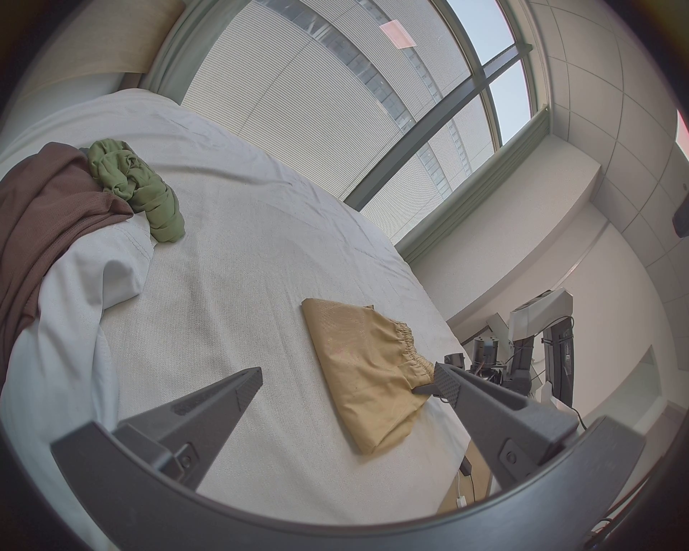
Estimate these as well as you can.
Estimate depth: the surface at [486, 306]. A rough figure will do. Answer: ~1915 millimetres
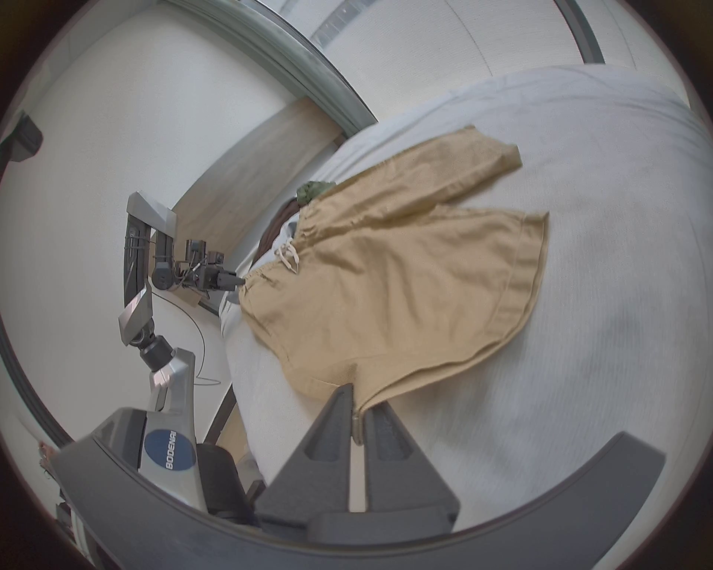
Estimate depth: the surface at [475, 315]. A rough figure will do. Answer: ~123 millimetres
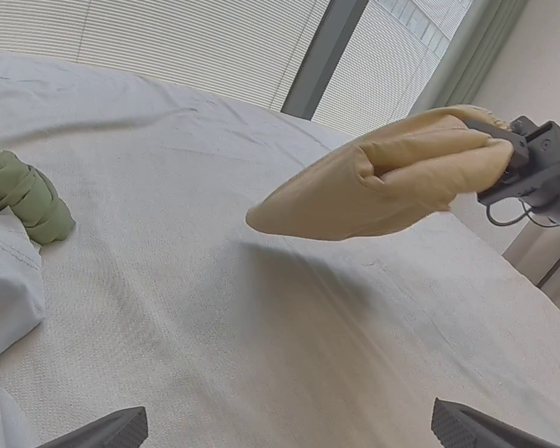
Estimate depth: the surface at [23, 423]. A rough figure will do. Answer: ~123 millimetres
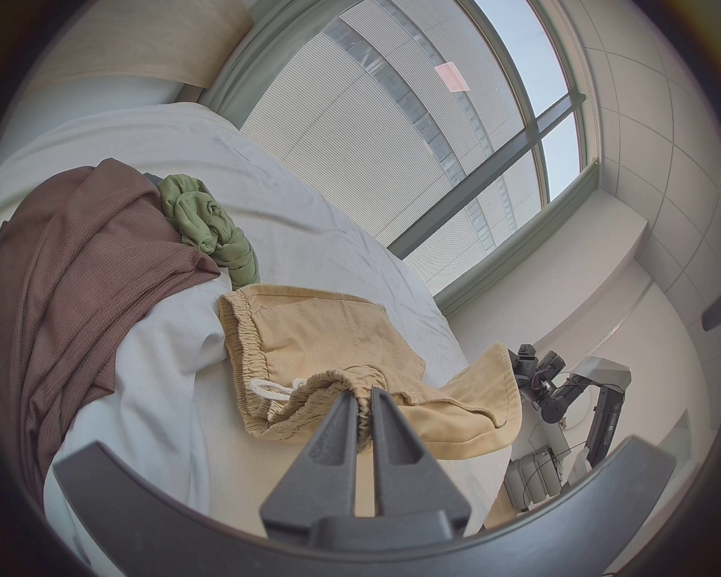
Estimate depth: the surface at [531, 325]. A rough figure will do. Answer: ~1493 millimetres
